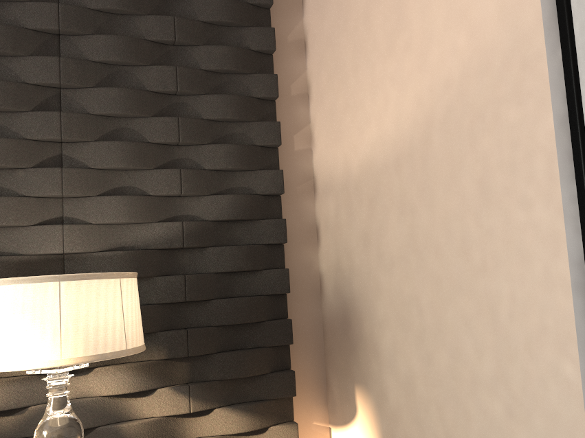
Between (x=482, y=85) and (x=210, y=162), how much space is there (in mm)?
1249

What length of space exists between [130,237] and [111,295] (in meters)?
0.62

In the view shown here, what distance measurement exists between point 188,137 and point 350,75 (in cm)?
67

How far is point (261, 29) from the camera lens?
2508mm

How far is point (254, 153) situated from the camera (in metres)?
2.45

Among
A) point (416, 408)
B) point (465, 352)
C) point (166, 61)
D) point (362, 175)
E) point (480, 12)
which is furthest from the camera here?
point (166, 61)

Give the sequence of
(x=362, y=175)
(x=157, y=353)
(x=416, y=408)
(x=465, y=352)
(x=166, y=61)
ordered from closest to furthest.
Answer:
(x=465, y=352), (x=416, y=408), (x=362, y=175), (x=157, y=353), (x=166, y=61)

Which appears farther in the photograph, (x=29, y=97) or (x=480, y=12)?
(x=29, y=97)

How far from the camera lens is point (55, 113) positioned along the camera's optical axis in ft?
7.30

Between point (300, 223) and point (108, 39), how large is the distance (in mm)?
1008

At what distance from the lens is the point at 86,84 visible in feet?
7.48

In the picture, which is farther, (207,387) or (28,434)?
(207,387)

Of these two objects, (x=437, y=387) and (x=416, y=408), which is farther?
(x=416, y=408)

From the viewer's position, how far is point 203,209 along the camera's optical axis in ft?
7.77

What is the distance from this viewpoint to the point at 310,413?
2.48 m

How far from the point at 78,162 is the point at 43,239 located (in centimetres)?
30

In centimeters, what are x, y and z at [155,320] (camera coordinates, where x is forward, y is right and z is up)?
(226, -49, -37)

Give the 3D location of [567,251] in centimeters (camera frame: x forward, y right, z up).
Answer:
(115, 55, -7)

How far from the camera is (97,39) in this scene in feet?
7.57

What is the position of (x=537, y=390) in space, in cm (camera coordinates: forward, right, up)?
(125, 52, -37)

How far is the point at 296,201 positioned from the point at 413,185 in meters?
0.88

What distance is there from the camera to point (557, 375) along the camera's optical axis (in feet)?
3.91

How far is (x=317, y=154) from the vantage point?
2.53 meters
